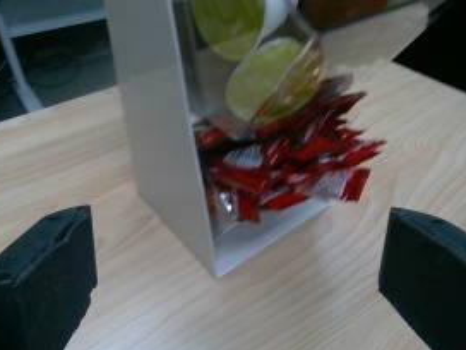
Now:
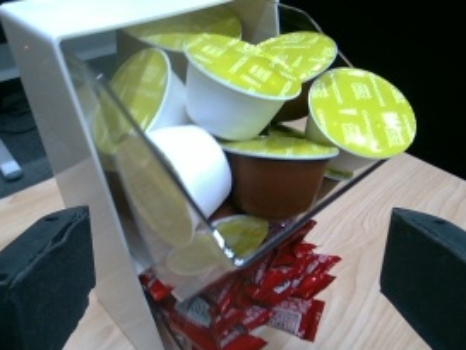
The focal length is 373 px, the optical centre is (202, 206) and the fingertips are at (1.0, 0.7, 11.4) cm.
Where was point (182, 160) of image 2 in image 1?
out of view
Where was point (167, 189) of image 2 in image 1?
out of view
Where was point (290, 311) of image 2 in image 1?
[335, 178]
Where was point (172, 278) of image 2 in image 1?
[229, 120]
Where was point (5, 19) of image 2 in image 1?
out of view
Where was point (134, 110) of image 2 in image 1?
out of view
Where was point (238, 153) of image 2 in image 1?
out of view
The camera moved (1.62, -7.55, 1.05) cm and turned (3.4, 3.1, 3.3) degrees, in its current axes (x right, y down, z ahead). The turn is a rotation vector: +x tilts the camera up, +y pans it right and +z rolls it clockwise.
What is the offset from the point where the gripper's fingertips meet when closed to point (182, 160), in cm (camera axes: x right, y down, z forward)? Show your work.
Same point in image 1: out of view, so can't triangulate
Depth: about 14.1 cm
Right of the camera = (x - centre x) * depth / focal length = (182 - 202) * 14.1 / 373 = -0.8 cm
Down from the camera = (y - centre y) * depth / focal length = (160 - 206) * 14.1 / 373 = -1.7 cm
Offset = (right, down, depth) - fingertips = (-0.8, -1.7, 14.1) - (1.0, 0.7, 11.4) = (-1.8, -2.4, 2.7) cm
Between the fingers? no
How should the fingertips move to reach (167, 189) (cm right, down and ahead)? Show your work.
Same point in image 1: out of view, so can't triangulate
Depth: about 14.2 cm
Right of the camera = (x - centre x) * depth / focal length = (167 - 202) * 14.2 / 373 = -1.3 cm
Down from the camera = (y - centre y) * depth / focal length = (189 - 206) * 14.2 / 373 = -0.6 cm
Offset = (right, down, depth) - fingertips = (-1.3, -0.6, 14.2) - (1.0, 0.7, 11.4) = (-2.3, -1.3, 2.8) cm
Between the fingers? no
